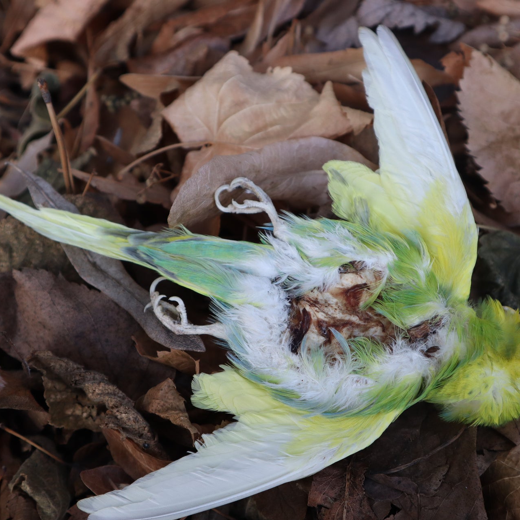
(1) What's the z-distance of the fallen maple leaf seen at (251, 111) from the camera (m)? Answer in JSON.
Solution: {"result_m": 0.24}
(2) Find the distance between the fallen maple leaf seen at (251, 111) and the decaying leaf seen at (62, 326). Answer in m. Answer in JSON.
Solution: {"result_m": 0.11}
